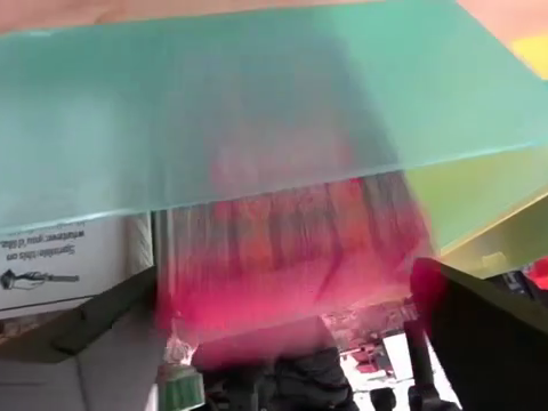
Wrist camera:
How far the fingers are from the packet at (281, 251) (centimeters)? 2.3
